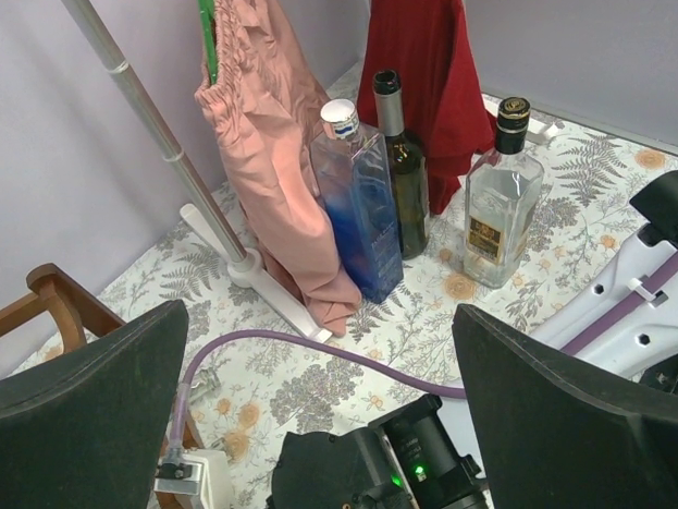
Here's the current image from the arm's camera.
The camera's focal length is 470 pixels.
end effector tip to the pink garment at pixel (260, 105) distance:
0.365 m
claw tip to the wine bottle at pixel (405, 154) distance:
0.433 m
lateral correction for the metal pole at pixel (145, 108):
left
